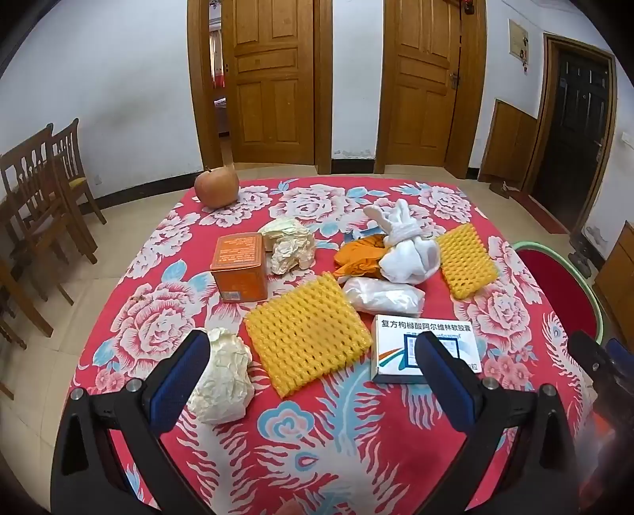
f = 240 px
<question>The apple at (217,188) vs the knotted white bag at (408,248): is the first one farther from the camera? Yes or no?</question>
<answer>yes</answer>
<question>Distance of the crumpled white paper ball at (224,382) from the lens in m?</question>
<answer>0.124 m</answer>
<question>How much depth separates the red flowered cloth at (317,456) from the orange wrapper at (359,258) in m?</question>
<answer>0.088 m</answer>
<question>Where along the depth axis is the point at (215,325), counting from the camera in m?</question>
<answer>0.201 m</answer>
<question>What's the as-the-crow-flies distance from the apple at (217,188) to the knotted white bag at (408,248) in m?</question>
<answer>0.277 m</answer>
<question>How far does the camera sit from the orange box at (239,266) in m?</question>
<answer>0.196 m</answer>
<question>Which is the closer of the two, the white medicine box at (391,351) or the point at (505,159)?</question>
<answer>the white medicine box at (391,351)</answer>
